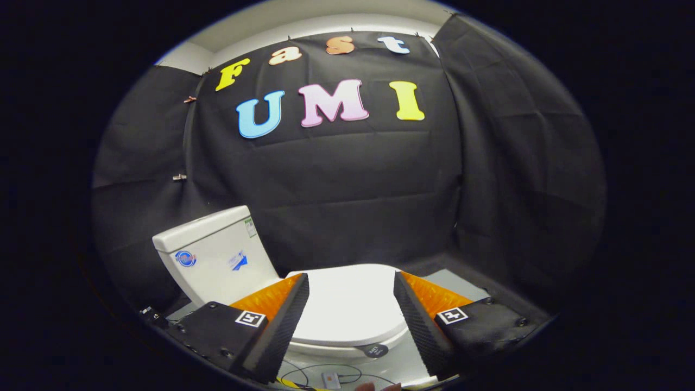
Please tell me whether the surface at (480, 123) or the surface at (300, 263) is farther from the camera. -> The surface at (300, 263)
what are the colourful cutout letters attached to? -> the black cloth backdrop
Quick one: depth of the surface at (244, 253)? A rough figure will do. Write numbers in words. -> Forty-four centimetres
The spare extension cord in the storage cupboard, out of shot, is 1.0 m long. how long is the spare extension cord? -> 1.0 m
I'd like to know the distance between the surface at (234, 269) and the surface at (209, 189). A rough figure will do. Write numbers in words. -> Eighty-five centimetres
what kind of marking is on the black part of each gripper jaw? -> Each one has a square black-and-white fiducial-style marker.
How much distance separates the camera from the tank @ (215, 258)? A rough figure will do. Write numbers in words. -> Thirty-one centimetres
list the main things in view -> toilet, gripper jaws, black curtain, colourful letters, cables
